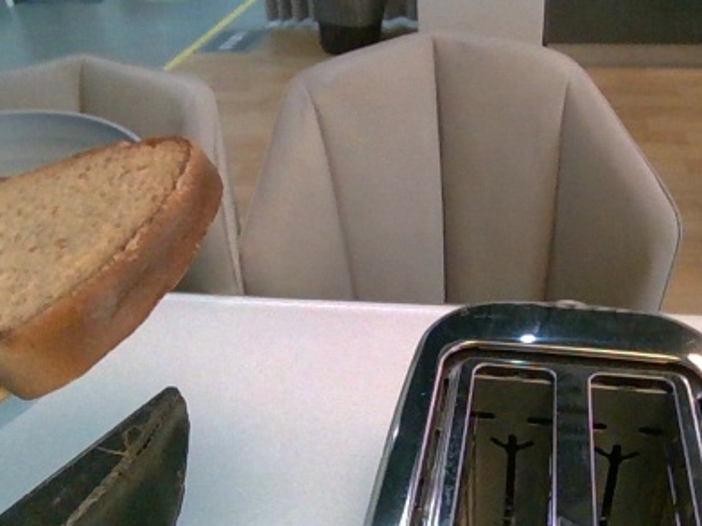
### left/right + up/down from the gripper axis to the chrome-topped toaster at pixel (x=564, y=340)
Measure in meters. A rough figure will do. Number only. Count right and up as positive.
0.06, -0.14

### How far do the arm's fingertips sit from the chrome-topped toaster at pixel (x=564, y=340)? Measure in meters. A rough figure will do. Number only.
0.25

